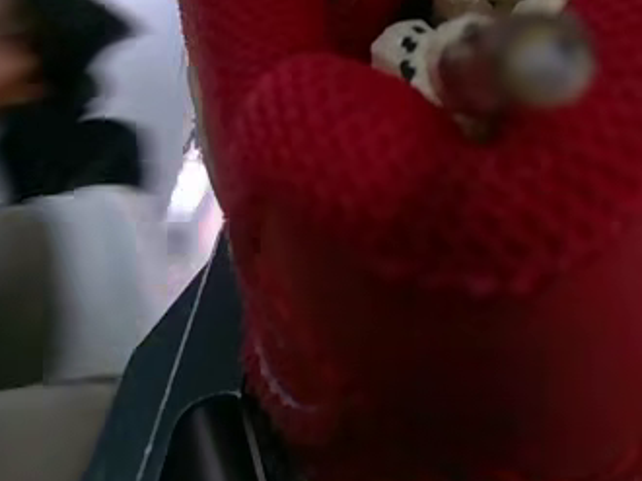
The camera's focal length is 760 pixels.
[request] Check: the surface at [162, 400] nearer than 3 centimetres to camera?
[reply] No.
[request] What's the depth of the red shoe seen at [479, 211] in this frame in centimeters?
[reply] It's 5.4 centimetres away.
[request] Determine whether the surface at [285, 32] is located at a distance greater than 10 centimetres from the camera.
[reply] No.
